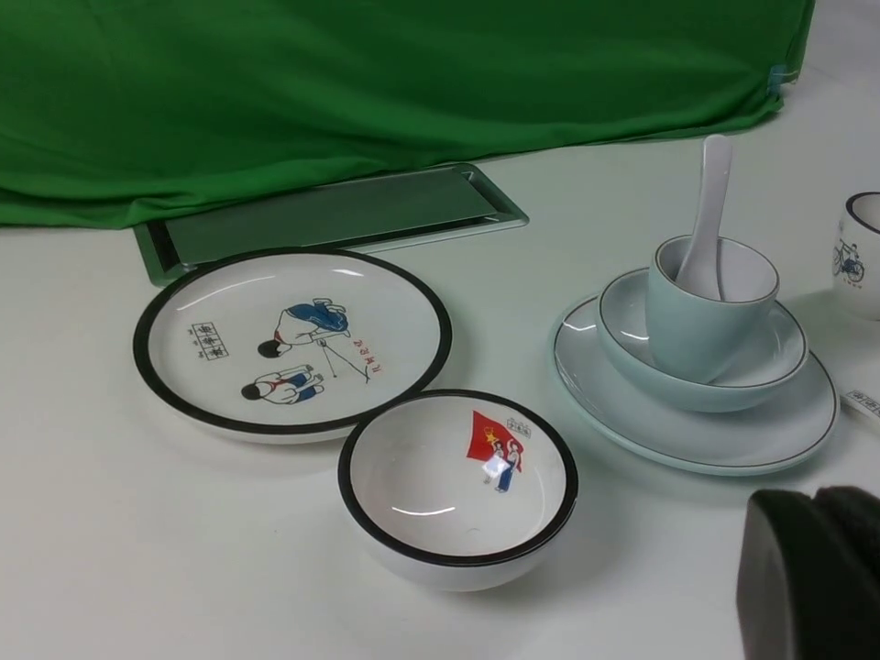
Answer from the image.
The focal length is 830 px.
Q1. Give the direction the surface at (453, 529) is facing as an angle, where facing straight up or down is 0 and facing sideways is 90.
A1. 6°

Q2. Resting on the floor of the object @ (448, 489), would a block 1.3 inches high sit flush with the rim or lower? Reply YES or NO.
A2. YES

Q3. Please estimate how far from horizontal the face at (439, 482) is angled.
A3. 25°

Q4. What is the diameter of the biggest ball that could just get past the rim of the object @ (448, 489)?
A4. 4.2 inches

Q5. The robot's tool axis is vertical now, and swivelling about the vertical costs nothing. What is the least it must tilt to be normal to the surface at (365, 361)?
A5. 1°

